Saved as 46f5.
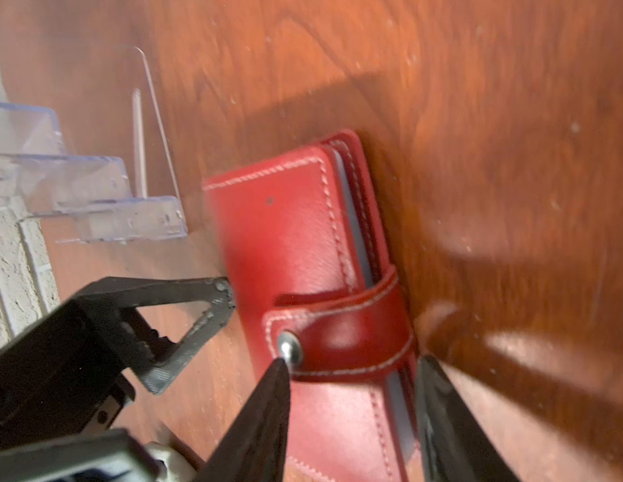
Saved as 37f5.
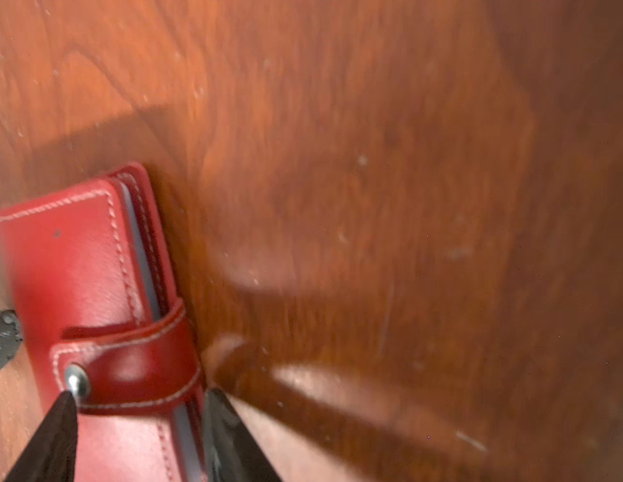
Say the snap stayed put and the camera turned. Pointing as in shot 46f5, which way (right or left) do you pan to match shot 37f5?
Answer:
right
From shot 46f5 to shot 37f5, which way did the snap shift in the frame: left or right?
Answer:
left
